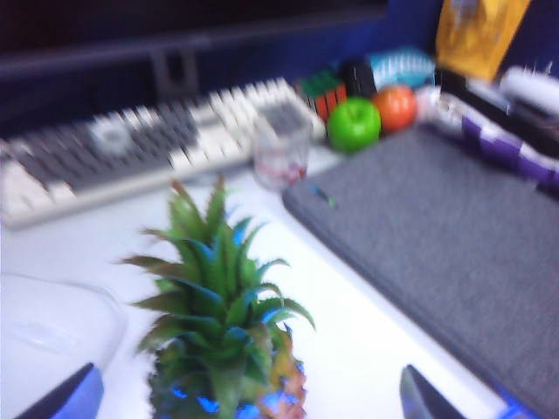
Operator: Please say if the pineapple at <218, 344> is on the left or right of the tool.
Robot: left
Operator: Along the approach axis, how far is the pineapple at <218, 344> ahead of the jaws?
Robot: 7.8 cm
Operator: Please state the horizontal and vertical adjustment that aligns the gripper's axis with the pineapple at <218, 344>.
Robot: left by 2.6 cm, down by 7.8 cm
